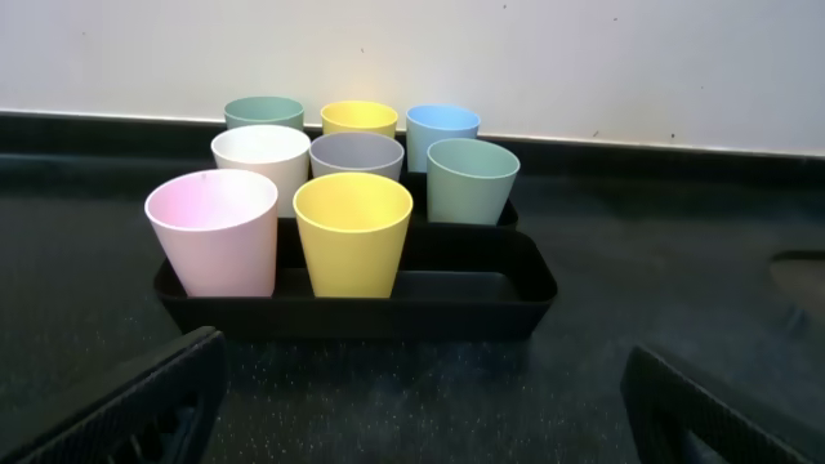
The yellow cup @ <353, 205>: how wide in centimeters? 6.2
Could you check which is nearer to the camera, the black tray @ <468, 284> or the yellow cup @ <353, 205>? yellow cup
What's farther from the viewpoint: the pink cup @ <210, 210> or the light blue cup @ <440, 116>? light blue cup
